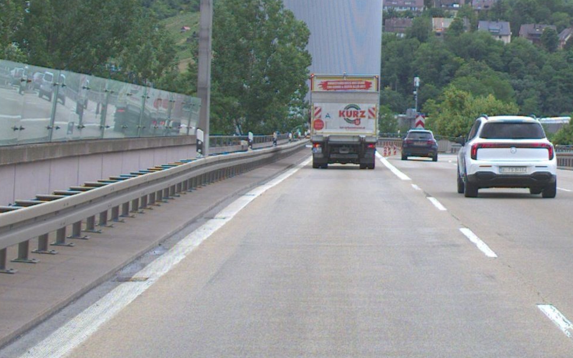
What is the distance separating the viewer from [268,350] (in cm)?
1381

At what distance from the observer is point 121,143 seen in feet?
109

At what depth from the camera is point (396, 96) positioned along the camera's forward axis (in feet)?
247

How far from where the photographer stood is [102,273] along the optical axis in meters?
19.5

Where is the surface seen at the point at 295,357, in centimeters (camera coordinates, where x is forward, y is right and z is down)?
(1338, 6, 117)

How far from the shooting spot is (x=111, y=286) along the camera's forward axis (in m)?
18.7

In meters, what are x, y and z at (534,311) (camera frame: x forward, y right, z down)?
(16.72, 2.05, 1.09)

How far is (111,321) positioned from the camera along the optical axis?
15679mm

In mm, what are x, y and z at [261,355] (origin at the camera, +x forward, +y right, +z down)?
(13461, -166, 1161)

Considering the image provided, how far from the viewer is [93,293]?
17689 mm

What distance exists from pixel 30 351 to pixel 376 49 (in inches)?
2441

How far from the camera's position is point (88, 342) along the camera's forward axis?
14113mm

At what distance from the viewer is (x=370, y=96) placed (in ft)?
247
